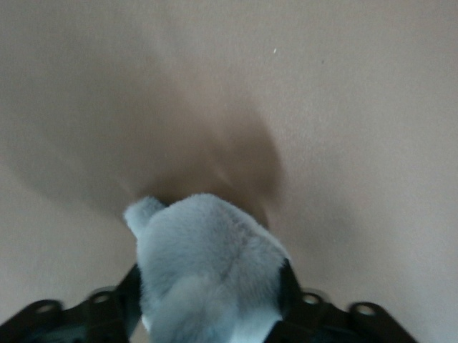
- At what distance from the camera does the grey plush at (207, 274) appear? Report lengths in meters. Tell me briefly.
- Roughly 0.121 m from the viewpoint.
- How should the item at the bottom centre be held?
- Gently, with a light squeeze
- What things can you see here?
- A pale blue-grey plush, black gripper fingers, a beige surface
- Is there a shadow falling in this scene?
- Yes, there is
